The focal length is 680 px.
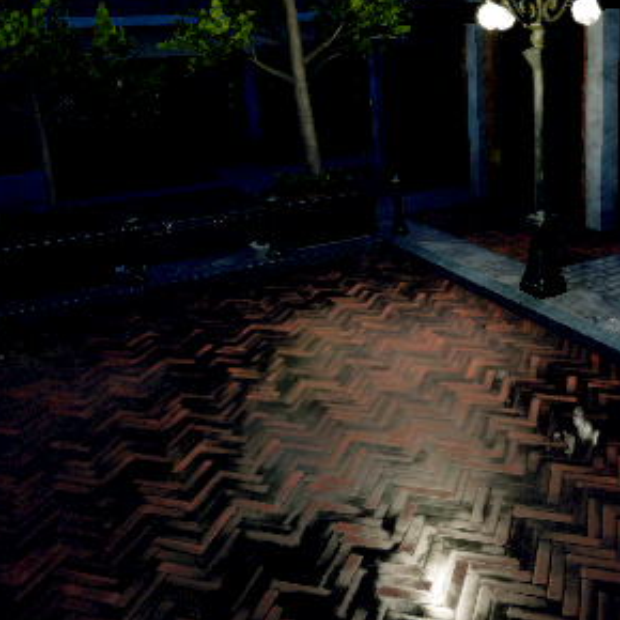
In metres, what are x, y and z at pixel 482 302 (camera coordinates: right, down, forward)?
(1.97, -0.11, 7.61)

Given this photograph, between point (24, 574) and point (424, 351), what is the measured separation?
142 inches

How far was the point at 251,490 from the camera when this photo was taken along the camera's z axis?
4956mm

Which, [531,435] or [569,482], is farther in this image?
[531,435]

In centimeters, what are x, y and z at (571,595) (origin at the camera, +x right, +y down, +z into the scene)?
(140, 147, 374)

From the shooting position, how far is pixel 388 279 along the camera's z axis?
8.66m

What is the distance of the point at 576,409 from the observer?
5359 millimetres

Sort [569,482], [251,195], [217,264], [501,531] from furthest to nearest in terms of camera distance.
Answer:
[251,195], [217,264], [569,482], [501,531]

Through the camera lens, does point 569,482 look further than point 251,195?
No

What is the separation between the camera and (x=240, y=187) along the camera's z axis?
47.9ft

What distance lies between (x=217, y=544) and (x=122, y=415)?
198 centimetres

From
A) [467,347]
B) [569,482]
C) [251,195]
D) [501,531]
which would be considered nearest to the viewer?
[501,531]

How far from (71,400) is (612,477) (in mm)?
4496

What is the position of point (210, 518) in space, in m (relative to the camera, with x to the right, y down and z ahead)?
(-0.58, 1.27, 4.75)

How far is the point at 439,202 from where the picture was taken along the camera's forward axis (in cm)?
1178

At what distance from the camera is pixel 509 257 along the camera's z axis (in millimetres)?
8608

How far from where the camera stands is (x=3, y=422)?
6.28 meters

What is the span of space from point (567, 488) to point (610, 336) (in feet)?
6.97

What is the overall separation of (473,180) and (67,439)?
8519 millimetres

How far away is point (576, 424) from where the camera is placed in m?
5.17

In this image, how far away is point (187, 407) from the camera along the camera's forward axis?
6.14 metres

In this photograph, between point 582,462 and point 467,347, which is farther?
point 467,347

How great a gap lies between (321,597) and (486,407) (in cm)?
219
